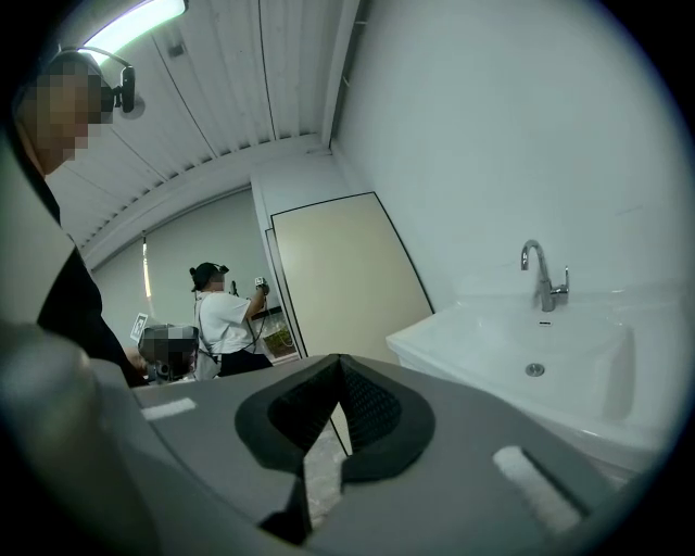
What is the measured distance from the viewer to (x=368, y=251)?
116.2 centimetres

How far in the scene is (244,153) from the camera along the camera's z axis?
1491mm

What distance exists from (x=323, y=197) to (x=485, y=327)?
5.654 feet

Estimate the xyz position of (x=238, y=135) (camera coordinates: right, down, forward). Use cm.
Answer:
(-113.6, -150.7, 127.2)

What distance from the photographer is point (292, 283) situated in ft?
3.43

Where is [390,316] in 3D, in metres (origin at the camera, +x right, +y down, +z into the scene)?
(0.305, 0.273, 1.038)

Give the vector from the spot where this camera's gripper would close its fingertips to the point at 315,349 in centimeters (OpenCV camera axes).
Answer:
(-16.4, 39.7, 83.3)

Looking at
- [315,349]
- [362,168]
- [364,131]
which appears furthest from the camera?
[362,168]

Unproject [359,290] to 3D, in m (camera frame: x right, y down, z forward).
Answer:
(0.106, 0.103, 1.072)

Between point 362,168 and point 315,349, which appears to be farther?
point 362,168

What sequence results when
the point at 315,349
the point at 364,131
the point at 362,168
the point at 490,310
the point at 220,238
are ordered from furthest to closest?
the point at 220,238
the point at 362,168
the point at 364,131
the point at 315,349
the point at 490,310

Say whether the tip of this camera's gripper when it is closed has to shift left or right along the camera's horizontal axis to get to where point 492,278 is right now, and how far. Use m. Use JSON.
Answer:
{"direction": "right", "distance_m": 0.698}

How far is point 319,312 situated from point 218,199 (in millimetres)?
1952

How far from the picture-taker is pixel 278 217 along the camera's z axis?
1184 mm

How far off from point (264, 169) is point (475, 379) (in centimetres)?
230.0

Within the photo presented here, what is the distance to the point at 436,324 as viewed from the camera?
2.268 ft

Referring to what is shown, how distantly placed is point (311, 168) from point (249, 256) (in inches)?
48.31

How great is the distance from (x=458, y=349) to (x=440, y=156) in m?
0.87

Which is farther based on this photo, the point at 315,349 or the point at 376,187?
the point at 376,187

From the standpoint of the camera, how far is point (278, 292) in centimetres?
140.7

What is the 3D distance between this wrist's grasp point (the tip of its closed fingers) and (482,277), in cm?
88.3

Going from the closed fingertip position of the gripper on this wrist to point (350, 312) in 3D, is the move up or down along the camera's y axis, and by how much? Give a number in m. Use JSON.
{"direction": "down", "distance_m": 0.183}

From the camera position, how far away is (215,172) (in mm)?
1410

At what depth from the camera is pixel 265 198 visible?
1.57 meters

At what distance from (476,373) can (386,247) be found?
0.99m

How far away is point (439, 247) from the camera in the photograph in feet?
2.92

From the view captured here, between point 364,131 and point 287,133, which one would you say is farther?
point 287,133
